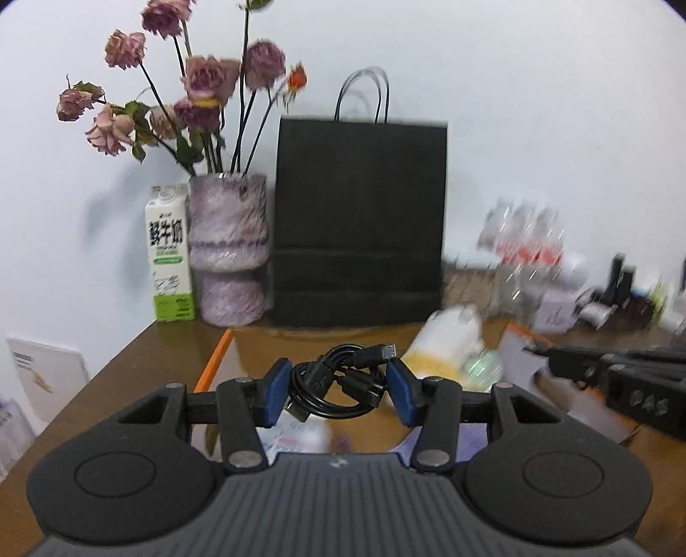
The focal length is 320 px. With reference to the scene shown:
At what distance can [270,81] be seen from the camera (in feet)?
1.13

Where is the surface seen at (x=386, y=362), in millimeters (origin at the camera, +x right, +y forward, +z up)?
(21, 142, -34)

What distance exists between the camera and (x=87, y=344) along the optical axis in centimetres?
62.0

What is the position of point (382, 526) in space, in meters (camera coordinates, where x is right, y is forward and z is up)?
(0.007, 0.041, -0.039)

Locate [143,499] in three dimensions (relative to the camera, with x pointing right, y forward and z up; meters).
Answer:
(-0.035, 0.040, -0.038)

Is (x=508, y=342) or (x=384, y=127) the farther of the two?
(x=384, y=127)

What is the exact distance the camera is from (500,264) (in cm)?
48.2

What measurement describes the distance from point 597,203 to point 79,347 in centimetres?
134.8

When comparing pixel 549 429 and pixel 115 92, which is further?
pixel 115 92

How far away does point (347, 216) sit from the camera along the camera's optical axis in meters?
0.46

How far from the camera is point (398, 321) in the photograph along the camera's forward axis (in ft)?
1.62

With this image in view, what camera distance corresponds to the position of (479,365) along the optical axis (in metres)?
0.29

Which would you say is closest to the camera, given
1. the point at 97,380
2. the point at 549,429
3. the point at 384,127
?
the point at 549,429

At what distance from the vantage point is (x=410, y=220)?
45.5cm

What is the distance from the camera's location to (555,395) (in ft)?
0.83

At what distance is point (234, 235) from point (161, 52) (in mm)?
457

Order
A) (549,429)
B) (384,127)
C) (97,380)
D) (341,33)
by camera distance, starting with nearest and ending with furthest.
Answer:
(549,429) < (97,380) < (384,127) < (341,33)

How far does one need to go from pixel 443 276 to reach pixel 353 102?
344 millimetres

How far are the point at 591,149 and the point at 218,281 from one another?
2.758ft

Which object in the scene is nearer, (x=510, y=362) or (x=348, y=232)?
(x=510, y=362)

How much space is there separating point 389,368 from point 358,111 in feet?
1.69

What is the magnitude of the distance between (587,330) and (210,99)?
0.73 metres

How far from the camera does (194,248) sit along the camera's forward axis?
0.46 meters
